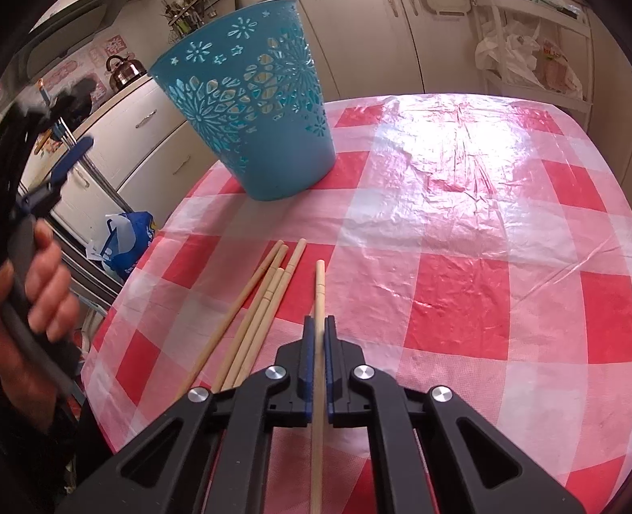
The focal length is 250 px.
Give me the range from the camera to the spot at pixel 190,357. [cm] 14.7 cm
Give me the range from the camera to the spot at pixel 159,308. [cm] 18.8 cm
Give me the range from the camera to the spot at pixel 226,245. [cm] 20.4 cm
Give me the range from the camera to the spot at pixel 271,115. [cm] 15.1 cm
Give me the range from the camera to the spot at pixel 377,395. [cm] 6.4 cm
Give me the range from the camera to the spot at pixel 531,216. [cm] 11.6 cm
